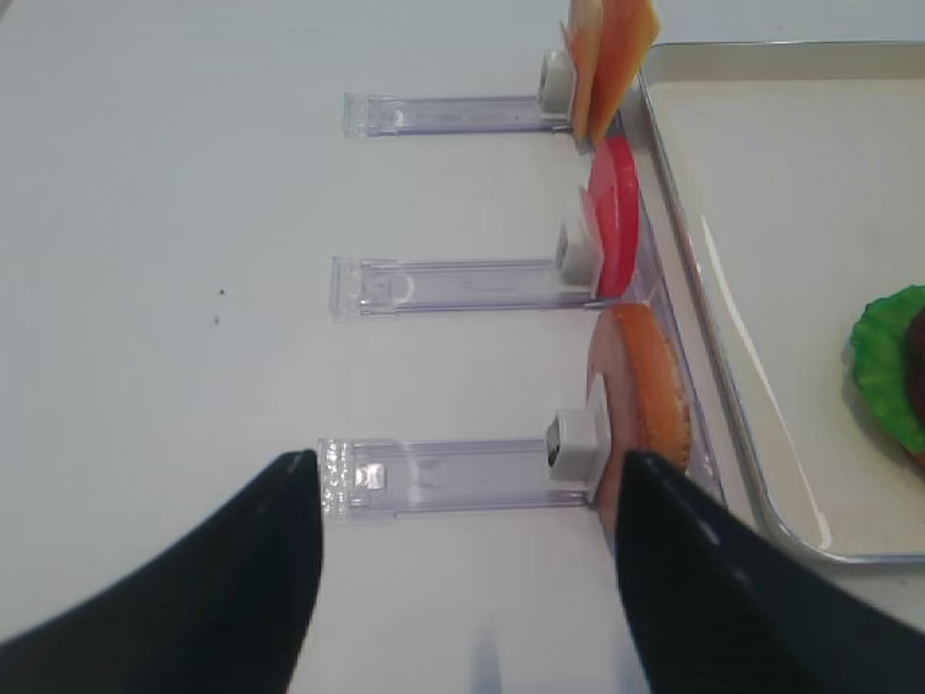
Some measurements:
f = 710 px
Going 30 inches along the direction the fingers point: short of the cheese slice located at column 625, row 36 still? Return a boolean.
False

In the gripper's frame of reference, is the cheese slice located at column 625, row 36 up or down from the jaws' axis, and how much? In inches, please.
Jog 2.7 inches up.

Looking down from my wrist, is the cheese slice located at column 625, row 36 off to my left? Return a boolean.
False

